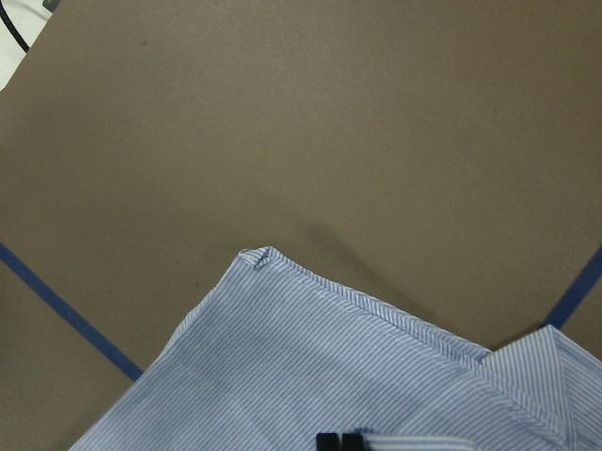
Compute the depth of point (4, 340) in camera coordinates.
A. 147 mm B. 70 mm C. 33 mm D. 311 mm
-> D
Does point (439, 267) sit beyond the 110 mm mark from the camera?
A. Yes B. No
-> A
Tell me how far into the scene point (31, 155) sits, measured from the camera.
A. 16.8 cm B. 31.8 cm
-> B
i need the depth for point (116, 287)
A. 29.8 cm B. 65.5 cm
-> A
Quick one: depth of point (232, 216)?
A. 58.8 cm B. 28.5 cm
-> B
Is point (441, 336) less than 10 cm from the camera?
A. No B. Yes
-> A
